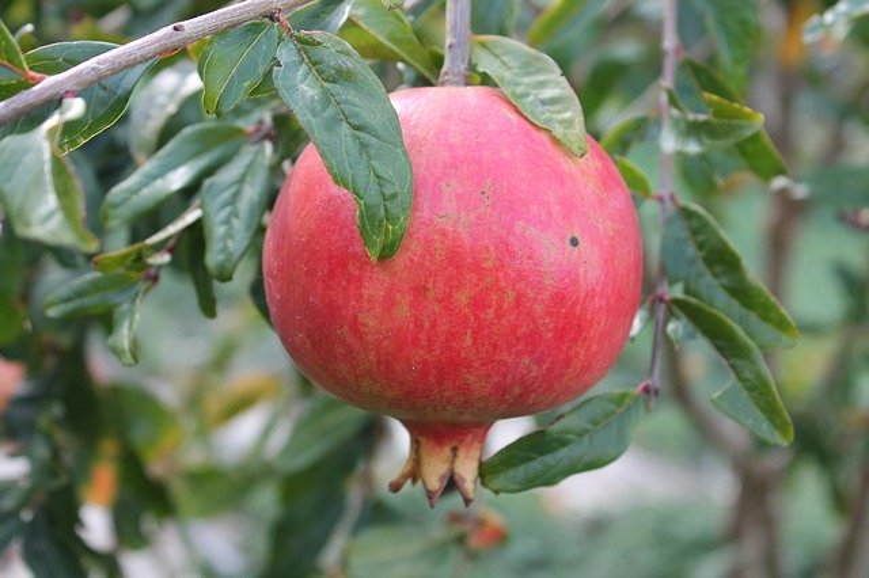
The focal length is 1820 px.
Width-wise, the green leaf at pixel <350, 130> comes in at 2.0cm.
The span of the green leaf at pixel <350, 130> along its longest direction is 5.7cm.
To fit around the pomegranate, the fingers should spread 9.2cm.
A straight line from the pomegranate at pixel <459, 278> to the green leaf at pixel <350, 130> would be 4.5cm long.
